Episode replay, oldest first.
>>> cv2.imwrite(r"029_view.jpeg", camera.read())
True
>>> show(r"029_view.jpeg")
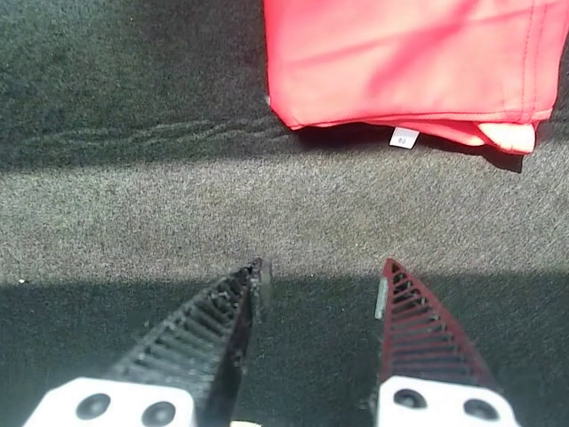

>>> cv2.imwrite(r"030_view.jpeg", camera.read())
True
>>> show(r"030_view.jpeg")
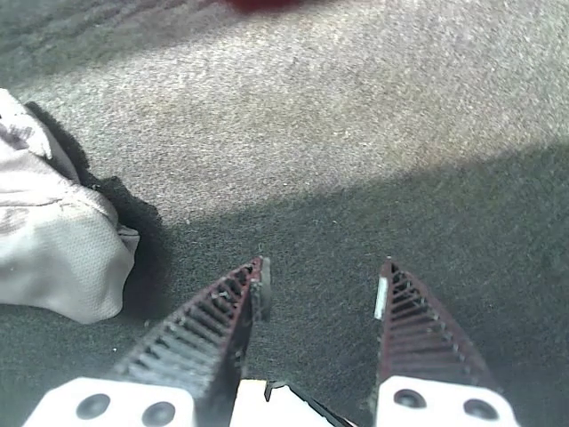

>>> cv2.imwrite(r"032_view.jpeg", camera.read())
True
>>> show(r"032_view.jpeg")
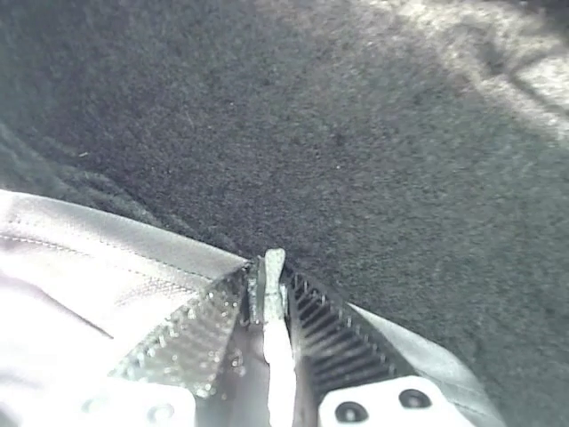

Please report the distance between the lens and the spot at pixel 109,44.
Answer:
about 166 mm
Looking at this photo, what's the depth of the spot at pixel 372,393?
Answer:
about 79 mm
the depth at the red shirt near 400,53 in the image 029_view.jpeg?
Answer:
about 214 mm
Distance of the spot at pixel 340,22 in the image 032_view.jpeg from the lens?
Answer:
about 156 mm
